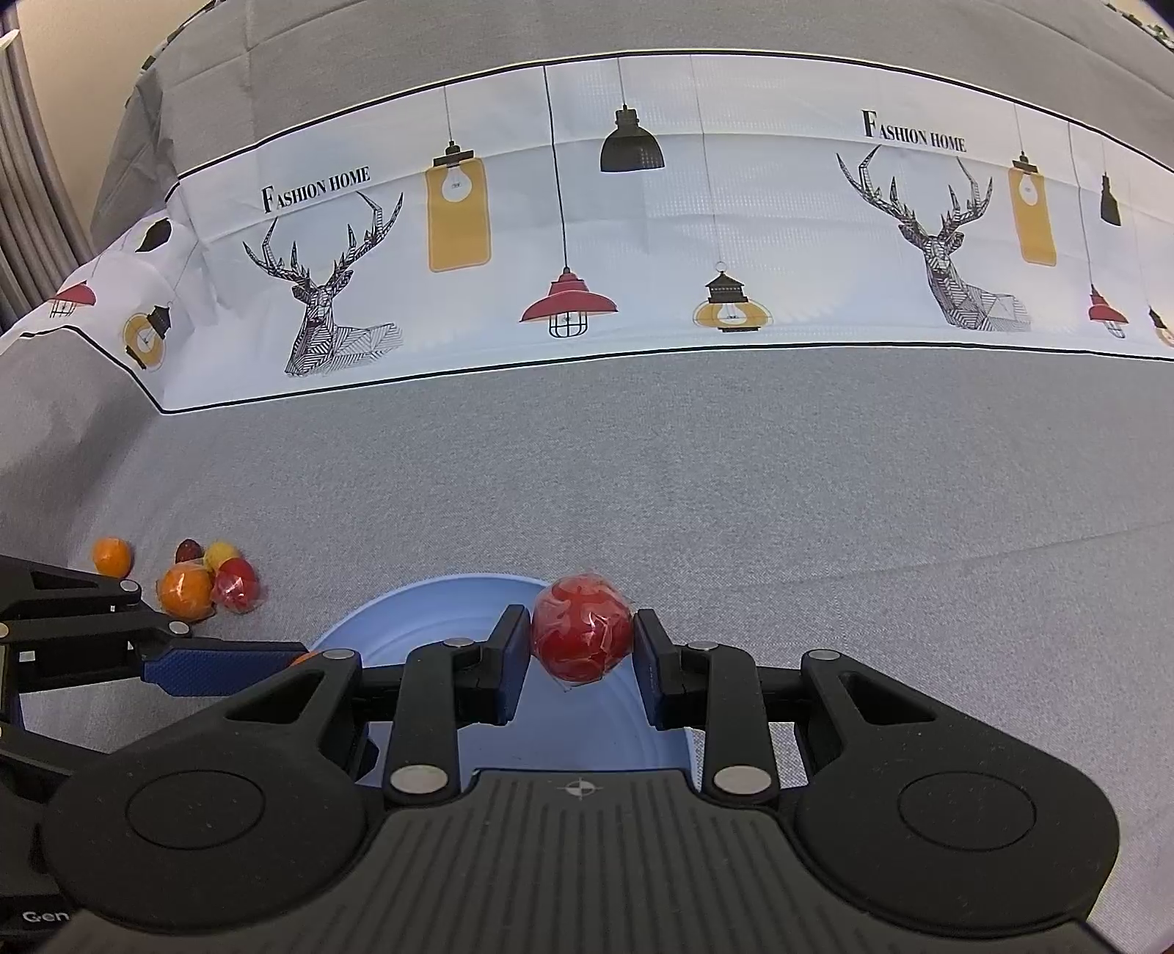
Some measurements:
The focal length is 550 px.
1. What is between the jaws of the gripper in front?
A round red object in clear wrap
2. How distant is the red ball near (582, 639) from the blue plate near (412, 617), in centimeters?
15.6 cm
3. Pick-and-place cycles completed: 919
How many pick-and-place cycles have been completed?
919 pick-and-place cycles have been completed.
4. is the red ball near (582, 639) thinner than 4 cm across
(Y/N)
Y
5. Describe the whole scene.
A black gripper holds a red round object in clear wrap above a light blue plate on a grey cloth. Several small red, orange and yellow round items lie to the left, near part of another black gripper. Behind them the cloth has a white band printed with deer and hanging lamps.
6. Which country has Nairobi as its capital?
Kenya
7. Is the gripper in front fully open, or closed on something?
Closed on something
